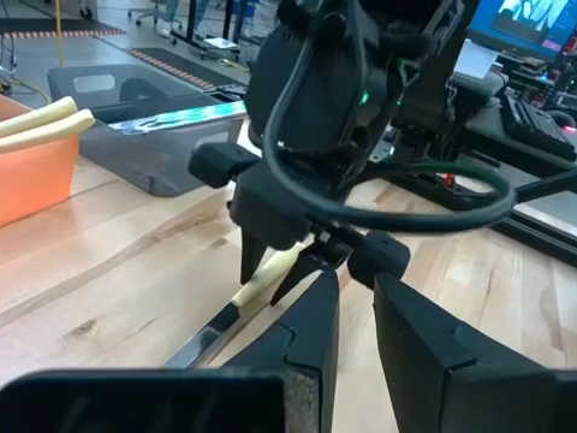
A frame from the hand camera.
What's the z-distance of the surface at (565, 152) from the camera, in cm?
The camera sees the surface at (565, 152) at a depth of 82.0 centimeters.

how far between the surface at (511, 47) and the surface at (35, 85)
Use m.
Going straight from the surface at (511, 47) to the surface at (35, 85) covers 3.038 meters.

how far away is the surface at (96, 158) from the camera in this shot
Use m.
The camera sees the surface at (96, 158) at a depth of 0.462 meters.

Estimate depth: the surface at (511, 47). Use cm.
The surface at (511, 47) has a depth from the camera of 96.8 centimeters.

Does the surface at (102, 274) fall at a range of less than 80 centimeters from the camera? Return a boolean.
true

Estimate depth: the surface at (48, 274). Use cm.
From where the picture was taken, the surface at (48, 274) is about 31.3 centimeters away.

